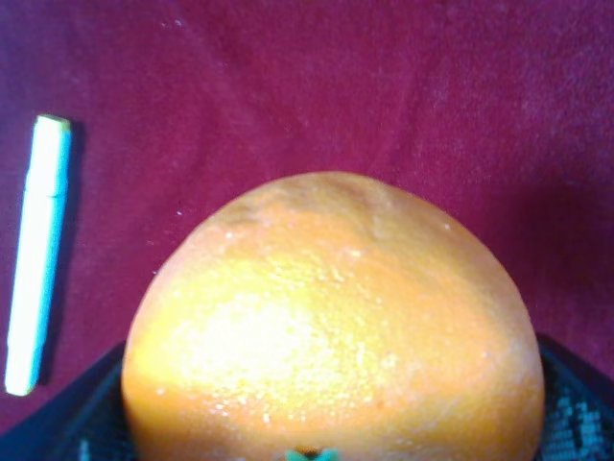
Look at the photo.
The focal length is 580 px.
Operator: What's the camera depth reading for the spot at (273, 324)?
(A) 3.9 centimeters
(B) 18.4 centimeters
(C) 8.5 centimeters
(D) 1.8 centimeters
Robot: C
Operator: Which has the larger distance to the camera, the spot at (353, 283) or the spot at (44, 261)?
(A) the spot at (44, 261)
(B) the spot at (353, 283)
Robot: A
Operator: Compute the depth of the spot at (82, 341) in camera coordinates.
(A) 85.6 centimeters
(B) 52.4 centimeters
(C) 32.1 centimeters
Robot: C
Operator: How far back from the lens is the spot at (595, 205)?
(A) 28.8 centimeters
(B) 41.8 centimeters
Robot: A
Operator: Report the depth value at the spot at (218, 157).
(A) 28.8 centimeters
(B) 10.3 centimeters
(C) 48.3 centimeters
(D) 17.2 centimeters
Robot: A
